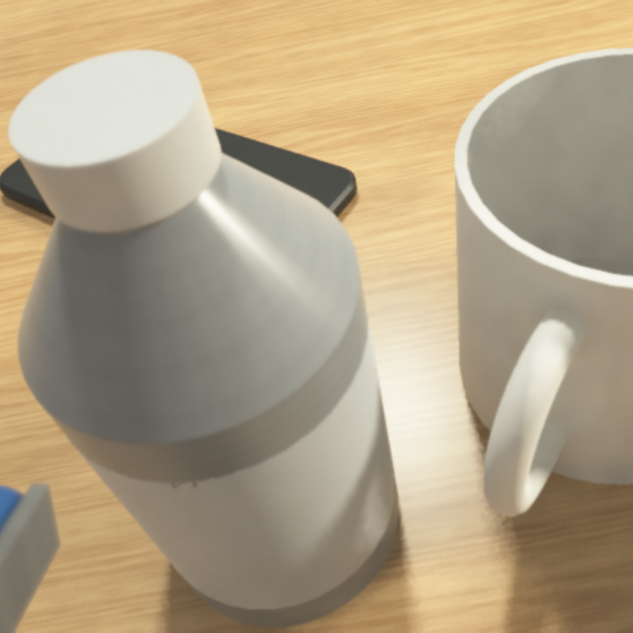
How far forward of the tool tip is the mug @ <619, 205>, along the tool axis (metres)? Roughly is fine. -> Approximately 0.17 m
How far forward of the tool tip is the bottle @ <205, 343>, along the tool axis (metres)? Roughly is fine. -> Approximately 0.04 m
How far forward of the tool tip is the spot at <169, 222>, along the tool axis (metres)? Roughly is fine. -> Approximately 0.05 m
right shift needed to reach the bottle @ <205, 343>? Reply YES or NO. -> NO
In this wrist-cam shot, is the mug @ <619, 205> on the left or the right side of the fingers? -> Right
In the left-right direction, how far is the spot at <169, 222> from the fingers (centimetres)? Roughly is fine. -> Left by 4 cm
